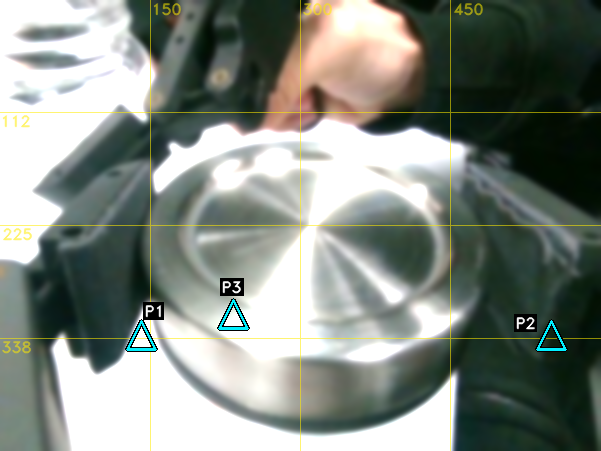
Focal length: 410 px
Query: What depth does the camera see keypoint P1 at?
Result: 0.217 m
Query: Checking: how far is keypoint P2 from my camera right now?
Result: 0.077 m
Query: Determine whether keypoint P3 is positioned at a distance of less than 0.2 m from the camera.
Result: yes
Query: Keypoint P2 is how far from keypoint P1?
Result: 0.196 m
